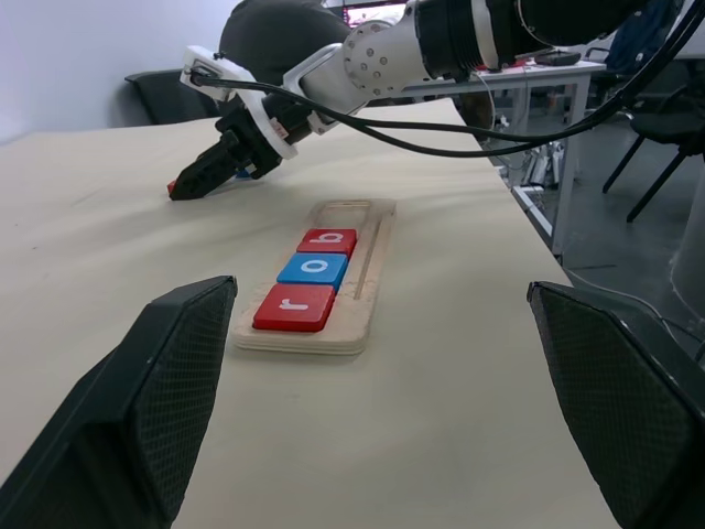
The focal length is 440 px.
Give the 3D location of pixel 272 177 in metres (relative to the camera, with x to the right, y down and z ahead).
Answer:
(-0.074, -0.086, 0.414)

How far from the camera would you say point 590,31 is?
235 millimetres

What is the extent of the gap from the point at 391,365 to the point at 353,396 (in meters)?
0.021

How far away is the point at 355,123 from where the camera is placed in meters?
0.329

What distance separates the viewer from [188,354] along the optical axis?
0.072m

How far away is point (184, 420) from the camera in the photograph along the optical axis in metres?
0.071

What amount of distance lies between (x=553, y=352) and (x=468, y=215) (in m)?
0.211

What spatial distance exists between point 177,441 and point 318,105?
0.291 m

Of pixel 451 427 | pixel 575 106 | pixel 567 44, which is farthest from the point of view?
pixel 575 106

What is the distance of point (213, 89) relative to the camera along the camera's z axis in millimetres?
330

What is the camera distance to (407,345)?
17.8 centimetres

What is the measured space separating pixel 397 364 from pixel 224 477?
3.02 inches

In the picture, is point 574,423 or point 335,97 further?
point 335,97

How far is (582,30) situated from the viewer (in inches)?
9.29

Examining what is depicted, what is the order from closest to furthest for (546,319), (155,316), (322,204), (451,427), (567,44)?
(155,316) → (546,319) → (451,427) → (567,44) → (322,204)

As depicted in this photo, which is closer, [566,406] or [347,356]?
[566,406]

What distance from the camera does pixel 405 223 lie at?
11.33 inches

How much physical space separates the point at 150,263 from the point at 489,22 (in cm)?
25.5

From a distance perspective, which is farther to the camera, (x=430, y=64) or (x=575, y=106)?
(x=575, y=106)

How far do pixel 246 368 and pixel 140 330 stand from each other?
11.0cm

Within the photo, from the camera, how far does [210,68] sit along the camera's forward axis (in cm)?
32.0

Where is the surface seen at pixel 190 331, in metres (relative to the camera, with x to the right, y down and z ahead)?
(-0.027, 0.011, 0.073)

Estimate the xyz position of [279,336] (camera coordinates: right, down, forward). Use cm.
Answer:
(-3.0, 2.9, 18.2)
